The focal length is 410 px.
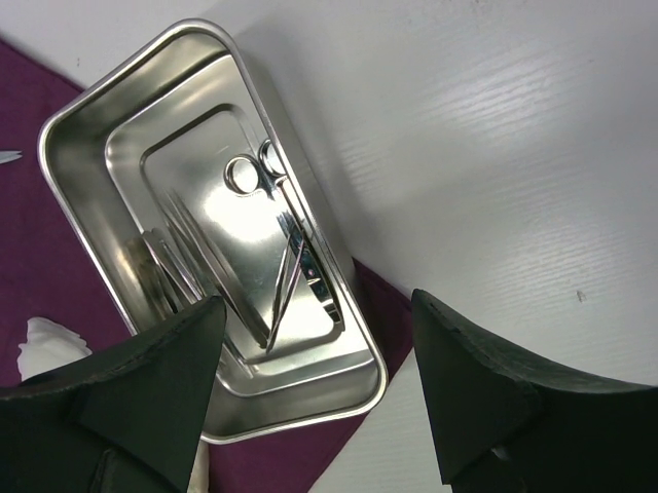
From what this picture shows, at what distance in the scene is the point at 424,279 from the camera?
0.256 m

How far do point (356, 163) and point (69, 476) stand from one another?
0.698 feet

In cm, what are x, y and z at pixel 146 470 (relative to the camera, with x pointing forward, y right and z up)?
(8.6, -4.0, -4.8)

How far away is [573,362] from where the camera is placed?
0.245 m

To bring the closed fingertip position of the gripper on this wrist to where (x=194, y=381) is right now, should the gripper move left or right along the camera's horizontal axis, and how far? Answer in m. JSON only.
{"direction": "left", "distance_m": 0.034}

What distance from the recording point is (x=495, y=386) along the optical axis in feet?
0.242

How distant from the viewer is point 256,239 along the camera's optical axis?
27.7cm

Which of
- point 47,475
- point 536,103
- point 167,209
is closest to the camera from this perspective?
point 47,475

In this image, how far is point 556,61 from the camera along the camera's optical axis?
0.689ft

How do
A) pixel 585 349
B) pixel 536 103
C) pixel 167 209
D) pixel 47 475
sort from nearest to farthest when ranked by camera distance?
pixel 47 475, pixel 536 103, pixel 585 349, pixel 167 209

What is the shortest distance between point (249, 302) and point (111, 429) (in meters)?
0.219

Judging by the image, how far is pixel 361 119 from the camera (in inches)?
9.55

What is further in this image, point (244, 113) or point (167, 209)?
point (167, 209)

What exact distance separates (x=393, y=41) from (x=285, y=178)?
10.2cm

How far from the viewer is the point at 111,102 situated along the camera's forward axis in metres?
0.250

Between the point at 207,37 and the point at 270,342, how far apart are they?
20.0 cm

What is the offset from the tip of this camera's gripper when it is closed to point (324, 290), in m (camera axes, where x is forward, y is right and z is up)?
(0.122, 0.001, -0.008)

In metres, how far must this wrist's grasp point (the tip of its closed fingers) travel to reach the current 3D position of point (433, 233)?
0.123

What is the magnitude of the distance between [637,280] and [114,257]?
32.6 centimetres

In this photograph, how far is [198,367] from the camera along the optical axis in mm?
120

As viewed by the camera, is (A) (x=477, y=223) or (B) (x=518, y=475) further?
(A) (x=477, y=223)

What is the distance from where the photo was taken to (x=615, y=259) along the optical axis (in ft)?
0.741

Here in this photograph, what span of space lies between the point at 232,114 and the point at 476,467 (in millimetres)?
238

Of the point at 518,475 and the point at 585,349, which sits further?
the point at 585,349

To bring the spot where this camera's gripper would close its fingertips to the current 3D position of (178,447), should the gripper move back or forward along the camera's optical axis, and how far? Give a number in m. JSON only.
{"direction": "back", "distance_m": 0.045}

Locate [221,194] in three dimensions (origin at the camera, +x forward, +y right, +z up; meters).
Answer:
(0.276, -0.074, 0.037)

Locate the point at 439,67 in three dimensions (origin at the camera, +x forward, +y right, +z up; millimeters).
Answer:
(225, 60, 102)
